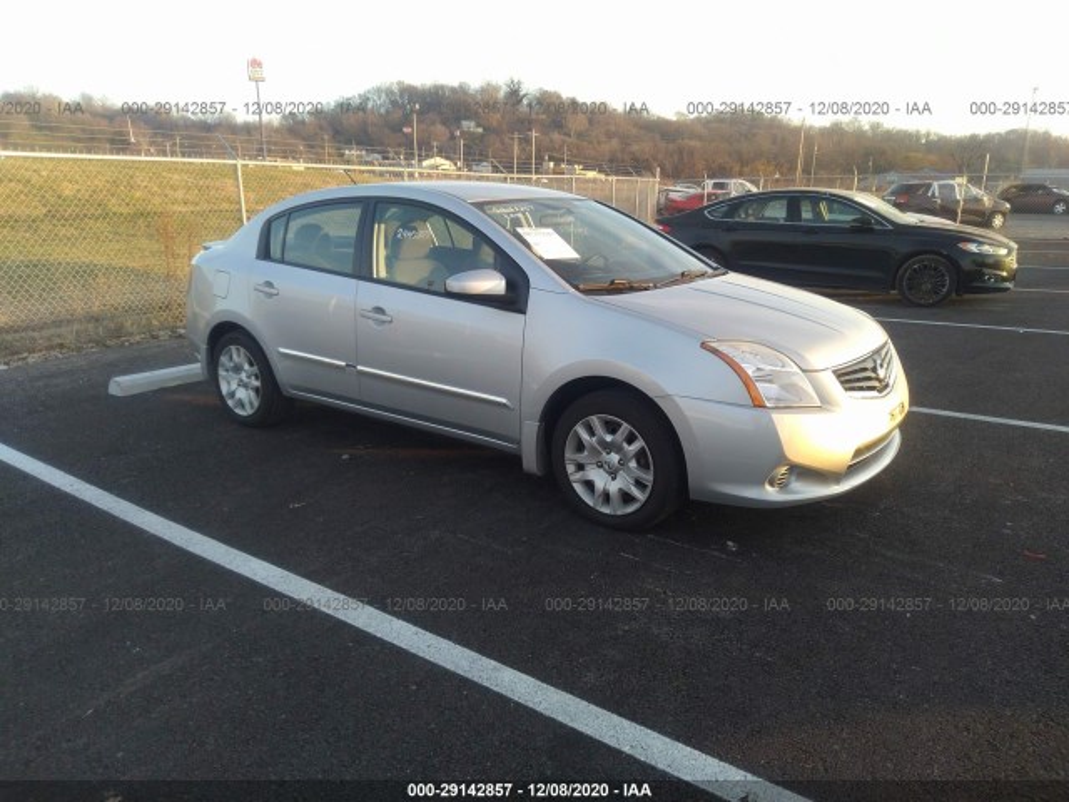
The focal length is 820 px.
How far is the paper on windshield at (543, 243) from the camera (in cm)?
441.4
